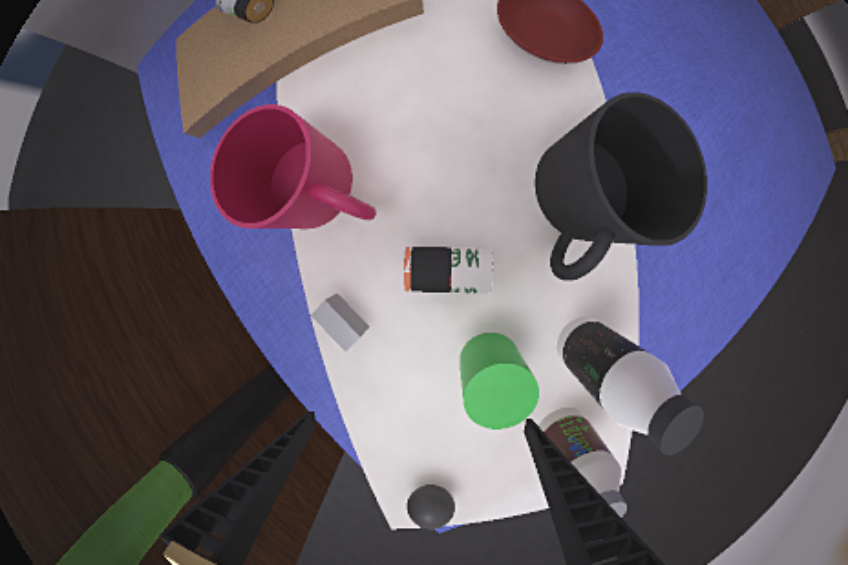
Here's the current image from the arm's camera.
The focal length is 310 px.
Question: Estimate the sideways and vertical offset of the mug @ (631, 176) from the gripper's line of sight.
Answer: right 0.167 m / up 0.131 m

Question: how far is the hand from the ball @ (430, 507) at the finger tips
Answer: 0.183 m

Question: how far do the fingers have to go forward to get to the mug @ (631, 176)
Answer: 0.116 m

Question: Please estimate the fingertips' distance from the block @ (340, 320).
Answer: 0.120 m

Question: Is the cylinder @ (496, 383) on the gripper's line, within 0.02 m?
Answer: no

